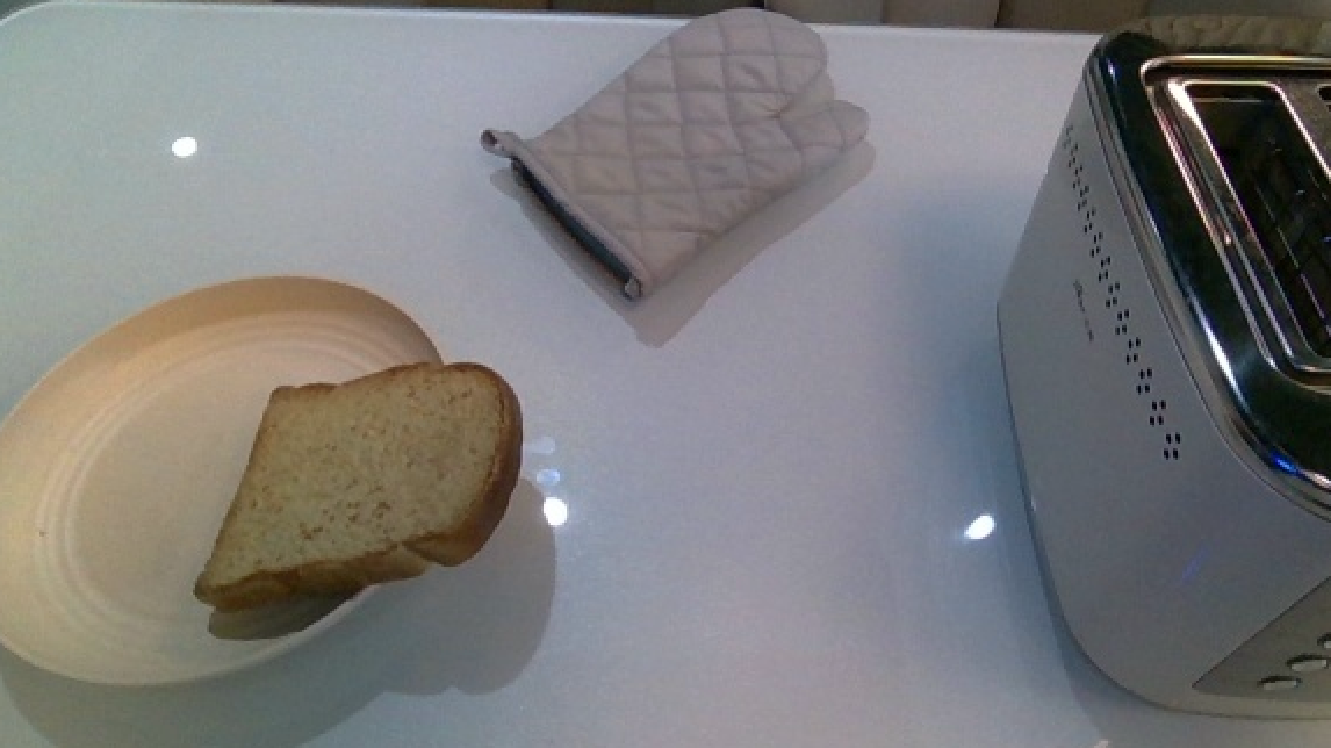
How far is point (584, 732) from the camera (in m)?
0.399
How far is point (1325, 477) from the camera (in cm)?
25.8
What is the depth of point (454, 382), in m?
0.432
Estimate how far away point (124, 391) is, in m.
0.485
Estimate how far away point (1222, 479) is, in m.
0.278
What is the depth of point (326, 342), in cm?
52.6
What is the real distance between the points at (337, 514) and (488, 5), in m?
0.753
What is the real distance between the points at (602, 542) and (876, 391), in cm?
18.3
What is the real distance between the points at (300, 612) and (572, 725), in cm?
13.2
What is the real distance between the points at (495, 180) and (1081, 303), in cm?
39.7
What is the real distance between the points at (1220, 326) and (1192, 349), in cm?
1.1
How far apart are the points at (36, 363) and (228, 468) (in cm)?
12.3
